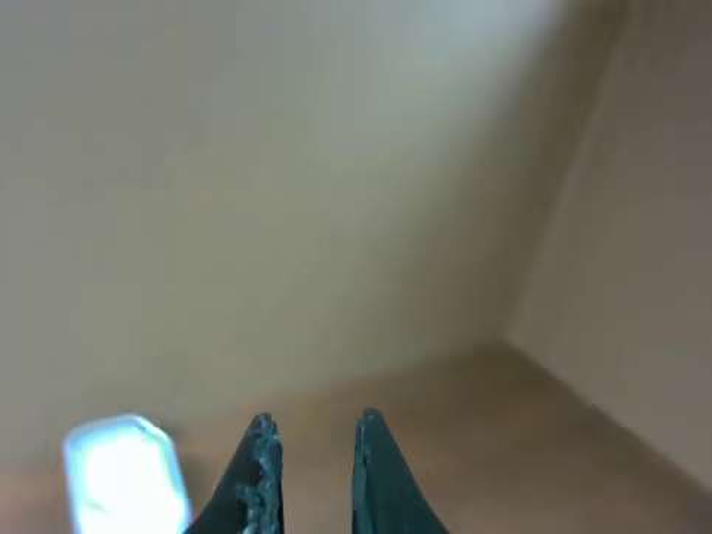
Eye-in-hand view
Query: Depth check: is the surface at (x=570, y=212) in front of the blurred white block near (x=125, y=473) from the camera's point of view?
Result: no
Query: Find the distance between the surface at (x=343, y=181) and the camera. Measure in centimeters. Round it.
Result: 60 cm
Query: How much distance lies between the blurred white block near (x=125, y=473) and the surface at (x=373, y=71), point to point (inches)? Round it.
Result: 21 in
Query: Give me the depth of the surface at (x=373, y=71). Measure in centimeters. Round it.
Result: 56 cm
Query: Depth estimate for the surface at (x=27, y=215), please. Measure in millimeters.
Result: 428 mm
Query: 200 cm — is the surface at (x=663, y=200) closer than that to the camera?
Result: yes
